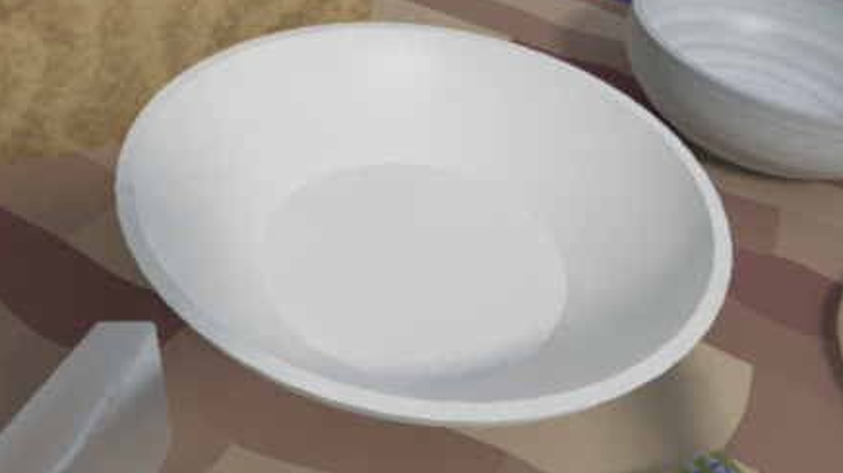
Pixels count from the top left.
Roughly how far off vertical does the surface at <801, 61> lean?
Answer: 45 degrees
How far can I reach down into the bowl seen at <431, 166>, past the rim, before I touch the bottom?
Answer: 1.1 inches
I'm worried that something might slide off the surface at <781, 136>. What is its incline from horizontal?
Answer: 81 degrees
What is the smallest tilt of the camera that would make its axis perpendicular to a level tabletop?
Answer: 48 degrees
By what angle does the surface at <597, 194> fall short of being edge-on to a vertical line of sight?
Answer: 46 degrees
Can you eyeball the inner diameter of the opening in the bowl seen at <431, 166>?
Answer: 4.7 inches
